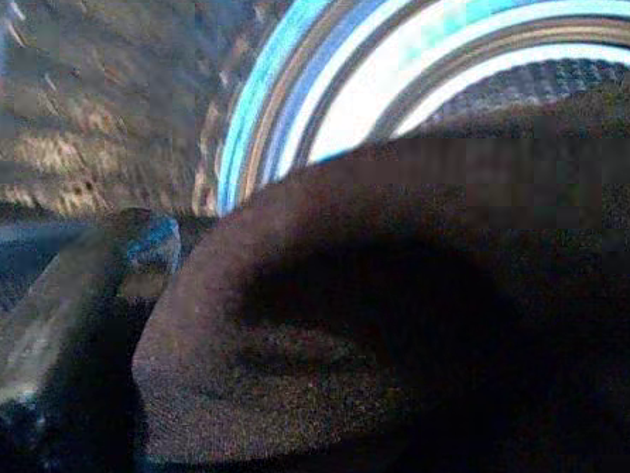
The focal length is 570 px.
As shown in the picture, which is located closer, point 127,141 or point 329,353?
point 329,353

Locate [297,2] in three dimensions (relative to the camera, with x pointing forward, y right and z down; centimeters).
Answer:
(49.2, -1.5, -20.1)

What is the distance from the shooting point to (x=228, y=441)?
64mm

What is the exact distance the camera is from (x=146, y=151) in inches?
18.85

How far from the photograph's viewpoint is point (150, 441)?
0.066 meters

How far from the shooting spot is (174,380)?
6.2 centimetres

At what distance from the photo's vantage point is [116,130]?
44.6 cm

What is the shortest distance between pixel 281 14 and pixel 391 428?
1.603 feet

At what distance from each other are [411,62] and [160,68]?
217mm

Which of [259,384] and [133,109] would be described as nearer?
[259,384]

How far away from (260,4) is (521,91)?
0.234 m

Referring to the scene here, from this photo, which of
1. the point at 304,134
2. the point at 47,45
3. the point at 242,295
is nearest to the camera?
the point at 242,295

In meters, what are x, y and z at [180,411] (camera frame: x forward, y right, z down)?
(0.063, -0.015, 0.020)

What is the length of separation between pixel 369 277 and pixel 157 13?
440mm

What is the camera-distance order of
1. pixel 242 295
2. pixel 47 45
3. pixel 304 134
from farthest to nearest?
pixel 304 134 > pixel 47 45 > pixel 242 295

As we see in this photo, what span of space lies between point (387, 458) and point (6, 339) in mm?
45

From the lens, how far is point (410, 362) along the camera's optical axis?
64mm

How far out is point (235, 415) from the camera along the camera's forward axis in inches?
2.48

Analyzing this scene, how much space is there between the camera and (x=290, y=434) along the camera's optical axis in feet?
0.209

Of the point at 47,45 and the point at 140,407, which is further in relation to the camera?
the point at 47,45

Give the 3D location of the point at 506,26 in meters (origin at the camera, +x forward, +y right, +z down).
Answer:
(0.485, 0.159, -0.175)

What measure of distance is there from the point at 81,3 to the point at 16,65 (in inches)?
2.73

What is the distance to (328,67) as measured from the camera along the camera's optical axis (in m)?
0.508
